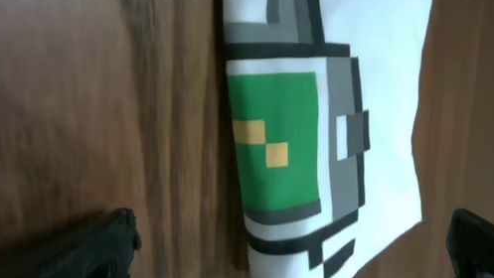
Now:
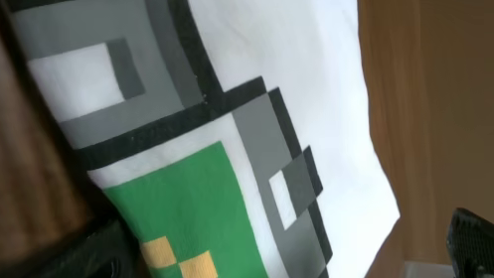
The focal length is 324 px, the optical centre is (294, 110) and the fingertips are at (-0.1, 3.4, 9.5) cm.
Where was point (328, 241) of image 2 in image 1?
[364, 191]
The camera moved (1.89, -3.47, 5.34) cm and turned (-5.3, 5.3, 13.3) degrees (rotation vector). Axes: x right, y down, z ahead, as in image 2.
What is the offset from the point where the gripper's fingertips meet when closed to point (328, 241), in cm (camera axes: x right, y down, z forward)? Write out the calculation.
Match in image 1: (364, 191)
Lens distortion: small
Without the rotation = (364, 191) rotated by (5.3, -5.3, -13.3) degrees = (345, 145)
Parallax in y = 145 - 241 = -96 px
Pixels from centre = 145 - 110 = 35 px
Depth = (focal length * move down - pixels from centre * move ahead) / parallax = (324 * (-3.47) - 35 * 5.34) / (-96) = (-1124.28 - 186.9) / (-96) = -1311.18 / (-96) = 13.7 cm
Right of the camera = (x - centre x) * depth / focal length = (328 - 294) * 13.7 / 324 = 1.4 cm
Down from the camera = (y - centre y) * depth / focal length = (241 - 110) * 13.7 / 324 = 5.5 cm
From the fingertips = (right, down, depth) - fingertips = (1.4, 5.5, 13.7) - (-0.1, 3.4, 9.5) = (1.5, 2.1, 4.2) cm
Between the fingers? no
